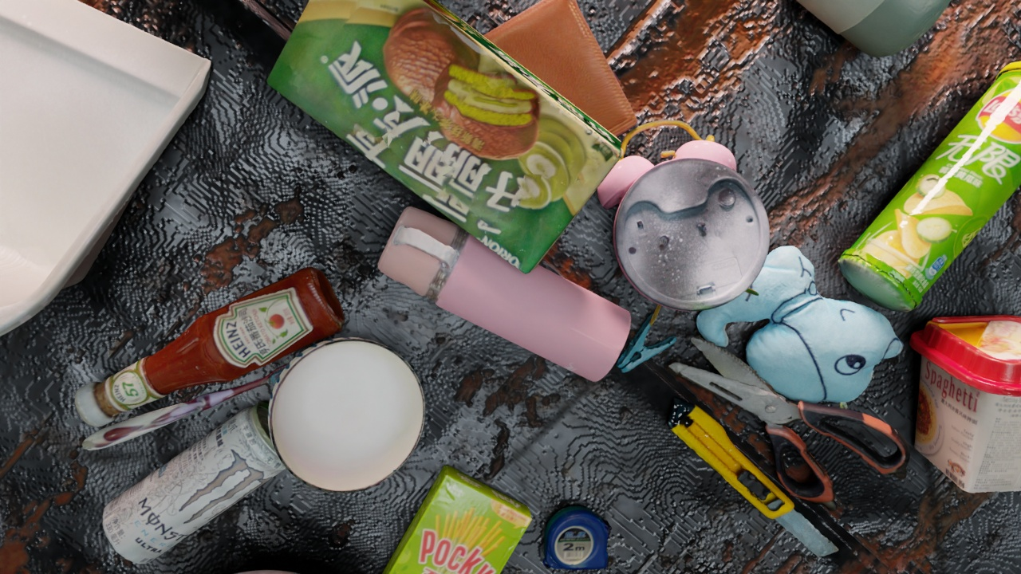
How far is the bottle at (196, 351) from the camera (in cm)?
56.6
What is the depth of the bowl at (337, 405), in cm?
57.2
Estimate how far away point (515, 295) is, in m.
0.54
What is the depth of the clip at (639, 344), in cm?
62.4
